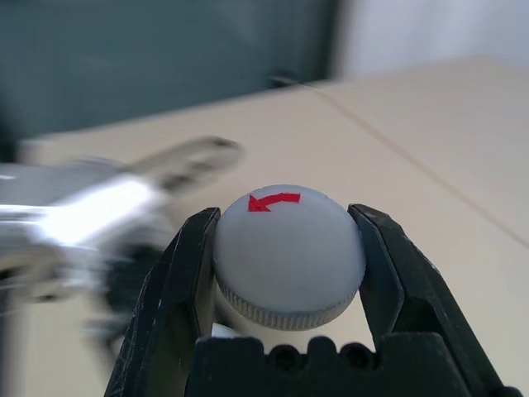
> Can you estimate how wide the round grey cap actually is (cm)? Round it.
roughly 5 cm
